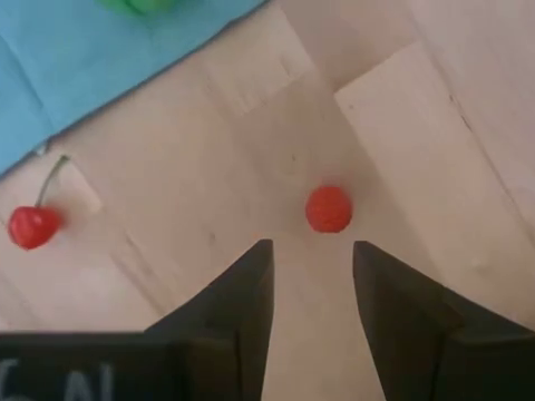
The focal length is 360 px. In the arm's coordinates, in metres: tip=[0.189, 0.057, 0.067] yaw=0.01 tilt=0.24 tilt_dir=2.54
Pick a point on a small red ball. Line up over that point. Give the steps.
Small red ball: at (329, 209)
Spot straight below the gripper: (334, 206)
Gap right in the image: about -0.002 m
Gap up in the image: about -0.002 m
Image right, in the arm's axes = (cos(yaw), sin(yaw)) = (cos(0.01), sin(0.01)) = (1.000, 0.010)
Image up, in the arm's axes = (-sin(yaw), cos(yaw)) = (-0.010, 1.000)
Move = gap right * image right + gap up * image up = -0.002 * (1.000, 0.010) + (-0.002) * (-0.010, 1.000) = (-0.002, -0.002) m
Target = tip + move = (0.189, 0.057) + (-0.002, -0.002) = (0.187, 0.055) m
Length of the move = sqrt((-0.002)^2 + (-0.002)^2) = 0.003 m
Lined up already (within 0.02 m)? 0.003 < 0.02, so yes
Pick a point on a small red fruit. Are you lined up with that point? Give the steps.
Small red fruit: at (35, 221)
Spot straight below the gripper: (334, 206)
Gap right in the image: about -0.168 m
Gap up in the image: about -0.015 m
Image right, in the arm's axes = (cos(yaw), sin(yaw)) = (cos(0.01), sin(0.01)) = (1.000, 0.010)
Image up, in the arm's axes = (-sin(yaw), cos(yaw)) = (-0.010, 1.000)
Move = gap right * image right + gap up * image up = -0.168 * (1.000, 0.010) + (-0.015) * (-0.010, 1.000) = (-0.168, -0.017) m
Target = tip + move = (0.189, 0.057) + (-0.168, -0.017) = (0.021, 0.040) m
Length of the move = sqrt((-0.168)^2 + (-0.017)^2) = 0.169 m
Lined up (within 0.02 m)? 0.169 >= 0.02, so no
